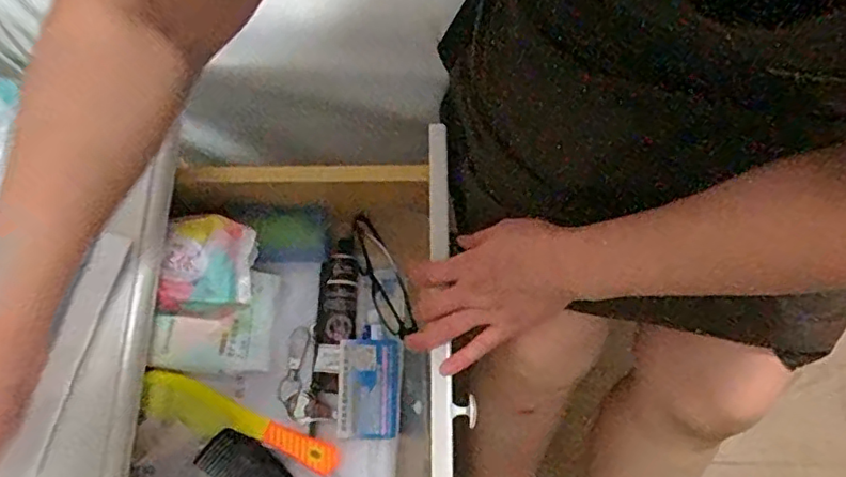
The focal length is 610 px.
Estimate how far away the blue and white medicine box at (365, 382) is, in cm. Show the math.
Edge pixels: (370, 339), (367, 439)
Actual span: about 9.3 cm
Span in pixels = sqrt((370 - 367)^2 + (439 - 339)^2) = 100 px
Distance = focal length * actual span / span in pixels = 610 * 9.3 / 100 = 56.7 cm
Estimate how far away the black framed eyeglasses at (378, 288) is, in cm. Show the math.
Edge pixels: (362, 213), (401, 339)
Actual span: about 13.1 cm
Span in pixels = sqrt((401 - 362)^2 + (339 - 213)^2) = 132 px
Distance = focal length * actual span / span in pixels = 610 * 13.1 / 132 = 60.5 cm
